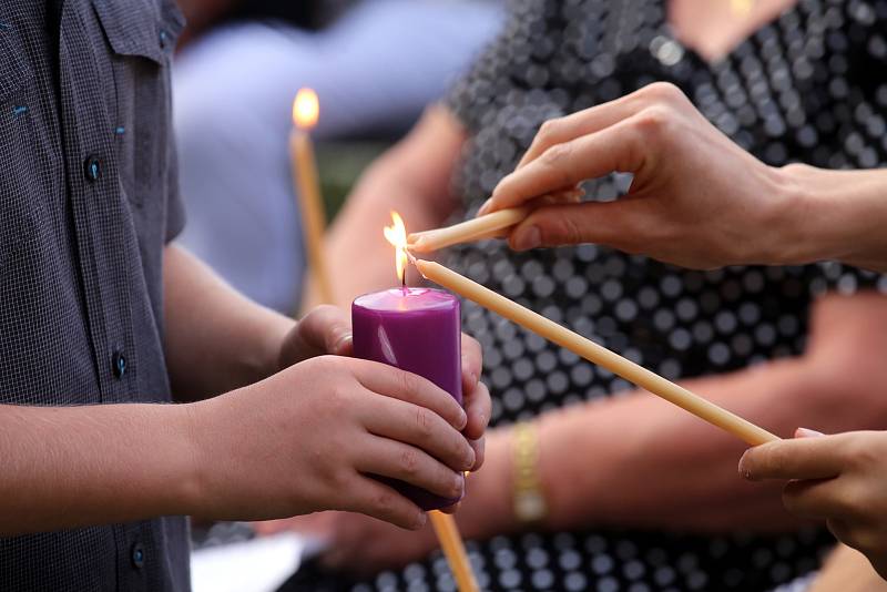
<question>I want to know how far the gold bracelet is from the camera.
A. 46 inches B. 99 inches</question>
<answer>A. 46 inches</answer>
<question>distance from the gold bracelet seen at (528,475) to point (252,421)?
A. 17 inches B. 8 inches C. 4 inches D. 2 inches</question>
<answer>A. 17 inches</answer>
<question>Estimate depth: point (252,421).
A. 29 inches B. 43 inches</question>
<answer>A. 29 inches</answer>
